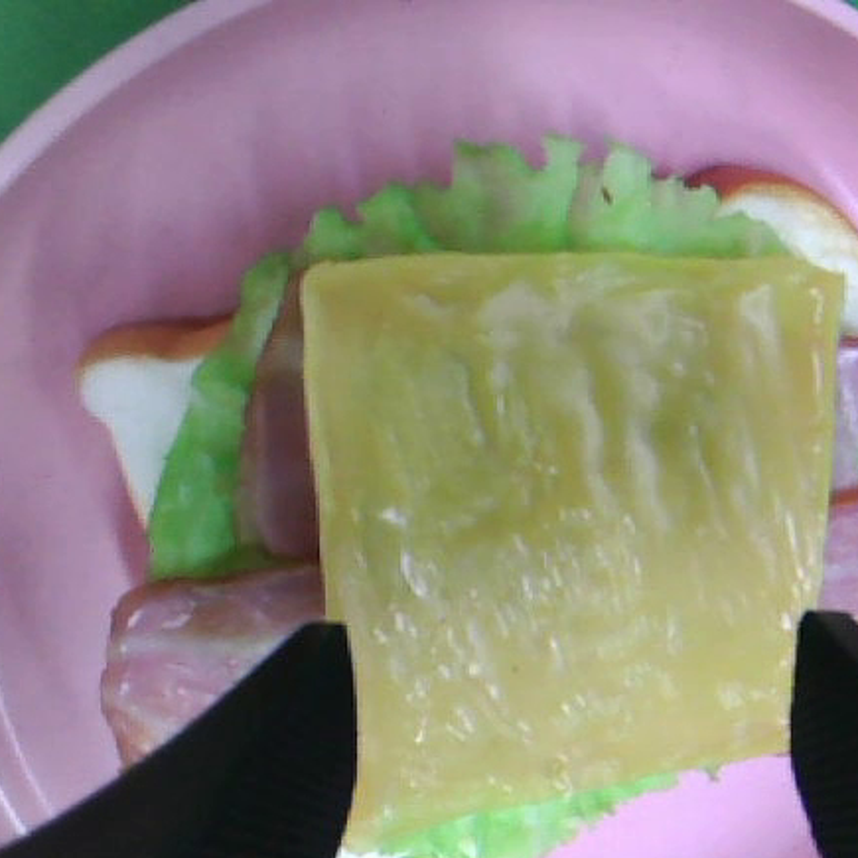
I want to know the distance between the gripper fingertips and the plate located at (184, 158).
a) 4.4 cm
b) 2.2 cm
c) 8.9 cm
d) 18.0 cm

c

